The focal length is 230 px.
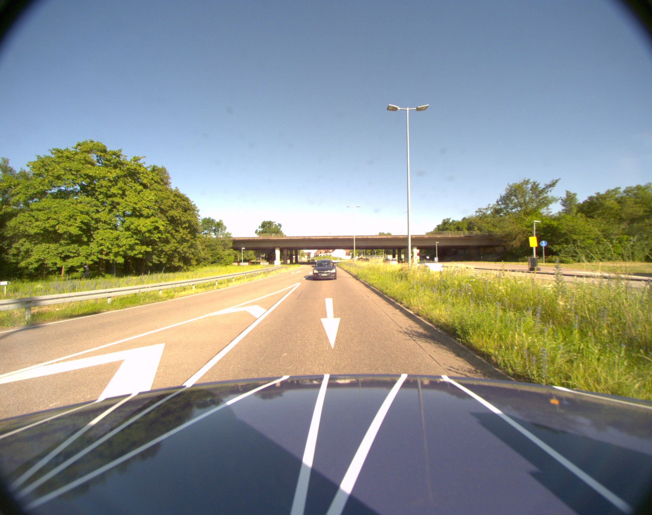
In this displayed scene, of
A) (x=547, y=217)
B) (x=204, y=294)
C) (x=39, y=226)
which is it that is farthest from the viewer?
(x=547, y=217)

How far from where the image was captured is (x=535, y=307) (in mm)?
4640

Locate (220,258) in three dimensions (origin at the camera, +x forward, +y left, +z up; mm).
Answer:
(48877, 22833, 436)

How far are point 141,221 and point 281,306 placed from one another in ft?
55.3

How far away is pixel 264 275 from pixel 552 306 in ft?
66.5

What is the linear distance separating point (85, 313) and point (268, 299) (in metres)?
6.11

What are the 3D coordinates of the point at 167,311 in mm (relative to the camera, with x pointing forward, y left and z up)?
(8407, 5885, -1899)

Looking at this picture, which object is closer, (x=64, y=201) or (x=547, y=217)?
(x=64, y=201)

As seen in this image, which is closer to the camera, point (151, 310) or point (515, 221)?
point (151, 310)

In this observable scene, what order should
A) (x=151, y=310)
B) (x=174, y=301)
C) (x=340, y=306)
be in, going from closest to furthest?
1. (x=340, y=306)
2. (x=151, y=310)
3. (x=174, y=301)

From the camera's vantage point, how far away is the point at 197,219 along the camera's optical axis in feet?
72.1

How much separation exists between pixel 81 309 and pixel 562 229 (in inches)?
2382

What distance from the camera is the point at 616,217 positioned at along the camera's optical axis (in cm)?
4189

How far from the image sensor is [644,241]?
3793cm

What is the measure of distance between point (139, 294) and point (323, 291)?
8.00 meters

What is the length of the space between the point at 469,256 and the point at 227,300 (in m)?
75.3

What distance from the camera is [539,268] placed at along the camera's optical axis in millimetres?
23845

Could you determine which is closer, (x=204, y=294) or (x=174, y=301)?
(x=174, y=301)

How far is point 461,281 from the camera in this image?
302 inches

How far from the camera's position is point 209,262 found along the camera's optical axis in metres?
45.7

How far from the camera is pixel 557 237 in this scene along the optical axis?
40.2 meters

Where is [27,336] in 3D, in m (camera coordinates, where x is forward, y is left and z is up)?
(6.02, 7.89, -2.00)

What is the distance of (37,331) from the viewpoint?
21.1 ft
